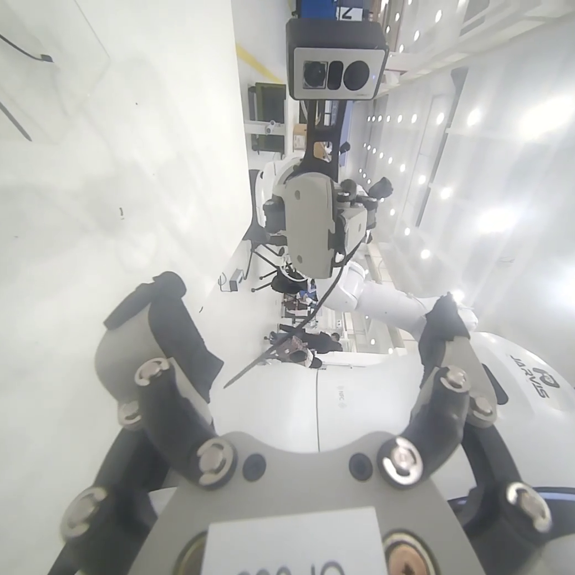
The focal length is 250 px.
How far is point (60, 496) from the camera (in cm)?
20.8
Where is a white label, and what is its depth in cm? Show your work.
Position in the image: (336, 548)
Edge pixels: (205, 546), (381, 546)
Apparent size = 381 - 205 = 176 px
Real size ~ 3.4 cm
Depth = focal length * real size / apparent size = 250 * 3.4 / 176 = 4.8 cm
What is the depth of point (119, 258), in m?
0.257
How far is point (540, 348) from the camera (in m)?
3.757
